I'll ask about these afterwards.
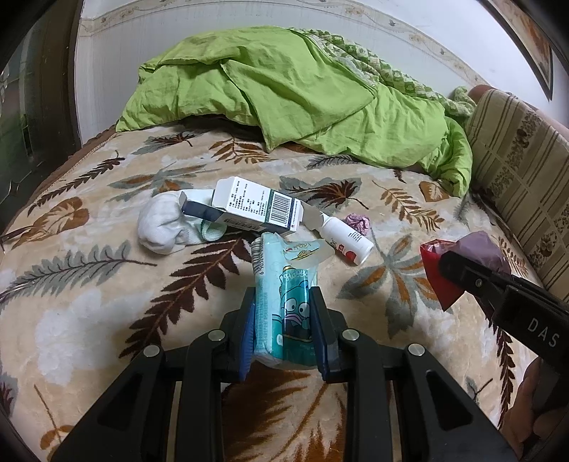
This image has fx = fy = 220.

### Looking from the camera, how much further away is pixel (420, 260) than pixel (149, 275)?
8.5 centimetres.

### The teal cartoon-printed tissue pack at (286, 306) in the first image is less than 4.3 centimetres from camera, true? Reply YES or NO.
NO.

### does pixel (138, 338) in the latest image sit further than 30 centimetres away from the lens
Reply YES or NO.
NO.

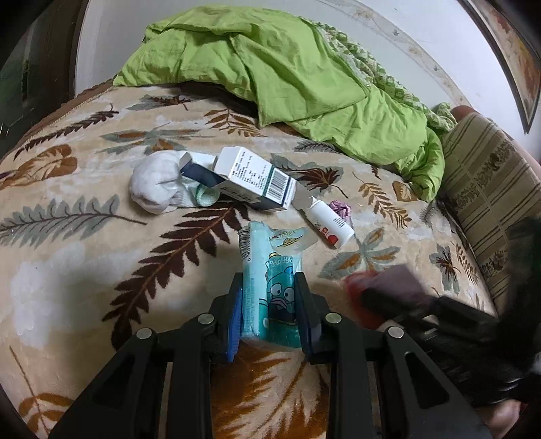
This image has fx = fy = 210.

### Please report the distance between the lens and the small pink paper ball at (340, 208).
26.8 centimetres.

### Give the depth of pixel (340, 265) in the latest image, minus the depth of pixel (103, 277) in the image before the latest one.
7.1 centimetres.

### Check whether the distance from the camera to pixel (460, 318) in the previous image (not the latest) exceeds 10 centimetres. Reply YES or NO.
YES.

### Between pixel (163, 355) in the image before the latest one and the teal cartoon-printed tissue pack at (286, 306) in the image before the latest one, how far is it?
6.3 centimetres.

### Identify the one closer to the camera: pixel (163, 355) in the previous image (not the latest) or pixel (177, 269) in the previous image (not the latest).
Pixel (163, 355) in the previous image (not the latest).

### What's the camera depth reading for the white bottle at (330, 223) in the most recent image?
23.7 centimetres.

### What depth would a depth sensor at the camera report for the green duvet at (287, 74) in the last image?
36.2 centimetres.

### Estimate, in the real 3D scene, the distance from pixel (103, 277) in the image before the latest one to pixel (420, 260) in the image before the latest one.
37.7 centimetres.

